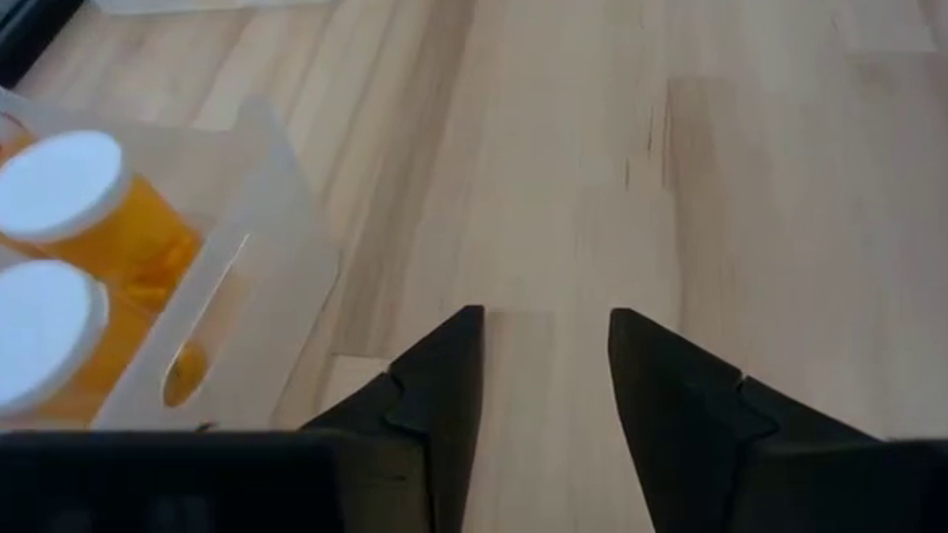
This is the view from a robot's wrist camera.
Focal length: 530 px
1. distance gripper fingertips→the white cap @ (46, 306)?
around 0.16 m
